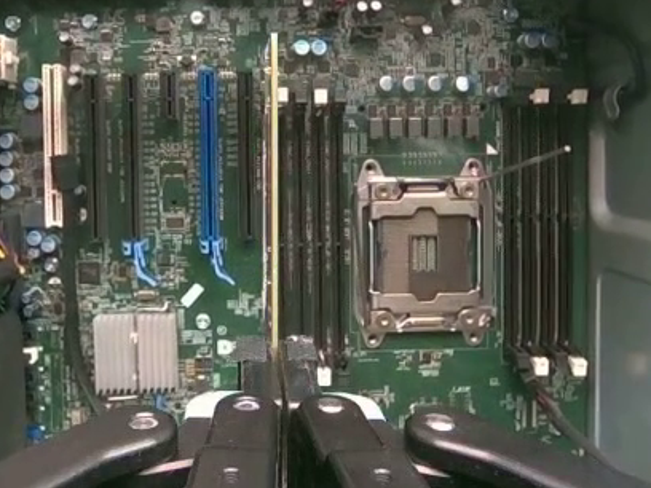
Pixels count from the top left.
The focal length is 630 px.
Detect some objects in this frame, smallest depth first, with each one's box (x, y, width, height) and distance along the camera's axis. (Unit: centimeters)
black memory slot: [123, 73, 21, 166], 33.3 cm
black memory slot: [85, 75, 22, 166], 33.4 cm
blue expansion slot: [198, 69, 37, 216], 33.5 cm
black memory slot: [238, 72, 19, 170], 33.6 cm
black memory slot: [311, 105, 22, 254], 33.9 cm
black memory slot: [533, 105, 22, 251], 34.0 cm
black memory slot: [278, 104, 25, 232], 34.0 cm
black memory slot: [544, 105, 18, 249], 34.1 cm
black memory slot: [557, 107, 25, 242], 34.1 cm
black memory slot: [519, 107, 19, 242], 34.1 cm
metal CPU socket: [354, 159, 141, 189], 34.1 cm
black memory slot: [503, 107, 20, 247], 34.1 cm
black memory slot: [327, 102, 21, 266], 34.1 cm
black memory slot: [295, 102, 23, 238], 34.1 cm
black memory slot: [527, 105, 20, 249], 34.3 cm

